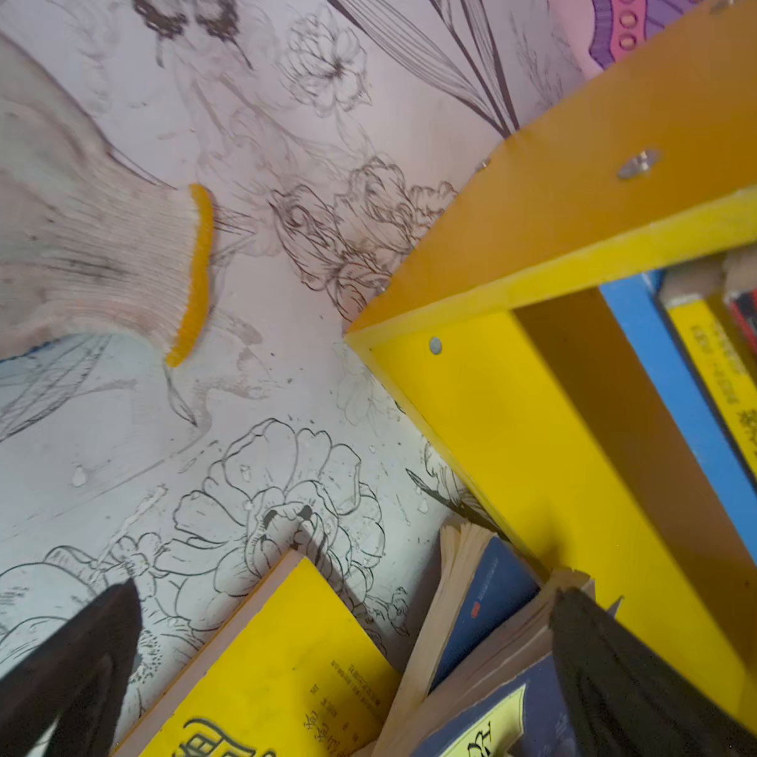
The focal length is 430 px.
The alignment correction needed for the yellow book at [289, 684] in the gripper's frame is 1.0 in to the left and 4.2 in down.
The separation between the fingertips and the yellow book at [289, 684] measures 4.6 in.
